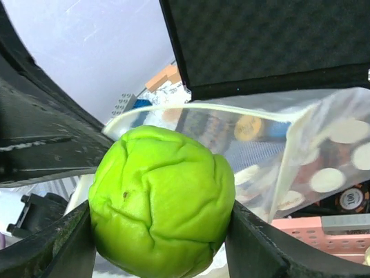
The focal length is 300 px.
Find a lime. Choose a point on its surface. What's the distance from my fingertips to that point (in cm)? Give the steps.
Where the fingertips would meet: pixel (160, 206), depth ≈ 14.9 cm
Lime: pixel (163, 201), depth ≈ 10.8 cm
Forward = object depth - fingertip depth = 10.8 - 14.9 = -4.1 cm
Right of the fingertips ≈ 0.1 cm
Down from the fingertips ≈ -0.7 cm
Distance = √(forward² + right² + down²) = √((-4.1)² + 0.1² + (-0.7)²) = 4.2 cm
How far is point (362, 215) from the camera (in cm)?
28.3
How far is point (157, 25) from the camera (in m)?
0.709
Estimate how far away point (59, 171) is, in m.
0.178
